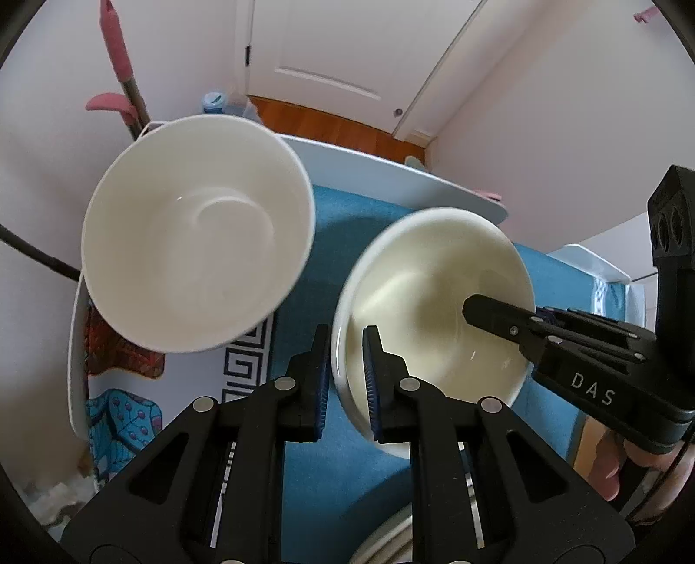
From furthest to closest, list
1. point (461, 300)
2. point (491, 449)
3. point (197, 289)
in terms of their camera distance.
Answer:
1. point (461, 300)
2. point (197, 289)
3. point (491, 449)

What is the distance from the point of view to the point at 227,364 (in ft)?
0.408

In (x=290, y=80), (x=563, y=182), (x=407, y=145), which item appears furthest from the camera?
(x=407, y=145)

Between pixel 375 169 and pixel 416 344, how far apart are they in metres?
0.106

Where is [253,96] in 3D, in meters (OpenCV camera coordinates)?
(-0.462, -0.895, 1.050)

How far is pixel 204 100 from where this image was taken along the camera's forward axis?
0.452 meters

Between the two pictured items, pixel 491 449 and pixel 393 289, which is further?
pixel 393 289

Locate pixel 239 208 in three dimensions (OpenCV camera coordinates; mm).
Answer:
(-59, -37, 136)

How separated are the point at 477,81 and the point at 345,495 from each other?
125.2 centimetres

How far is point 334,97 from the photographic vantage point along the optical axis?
3.404 ft

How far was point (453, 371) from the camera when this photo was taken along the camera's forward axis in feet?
0.460

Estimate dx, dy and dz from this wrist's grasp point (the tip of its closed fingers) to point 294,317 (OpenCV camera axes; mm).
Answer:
(-28, -12, 10)

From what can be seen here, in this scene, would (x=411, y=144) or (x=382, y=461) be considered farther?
(x=411, y=144)

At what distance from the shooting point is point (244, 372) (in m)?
0.126

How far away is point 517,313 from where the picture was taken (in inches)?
4.25

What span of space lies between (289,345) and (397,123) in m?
1.290

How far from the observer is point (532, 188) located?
1.676 ft

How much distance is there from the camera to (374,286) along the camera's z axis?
0.442 feet

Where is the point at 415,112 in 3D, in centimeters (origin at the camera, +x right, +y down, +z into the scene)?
(31.6, -75.1, 103.0)

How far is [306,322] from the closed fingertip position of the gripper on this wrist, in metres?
0.025

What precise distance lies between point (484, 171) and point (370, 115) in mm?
666

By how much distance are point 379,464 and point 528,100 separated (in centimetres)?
90.5

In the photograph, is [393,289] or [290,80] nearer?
[393,289]

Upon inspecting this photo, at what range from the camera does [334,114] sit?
1135mm

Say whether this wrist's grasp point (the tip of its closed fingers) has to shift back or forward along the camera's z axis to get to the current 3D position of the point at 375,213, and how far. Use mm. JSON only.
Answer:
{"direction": "forward", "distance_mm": 38}

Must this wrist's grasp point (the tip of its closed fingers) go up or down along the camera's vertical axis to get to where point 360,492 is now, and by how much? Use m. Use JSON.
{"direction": "down", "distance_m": 0.097}
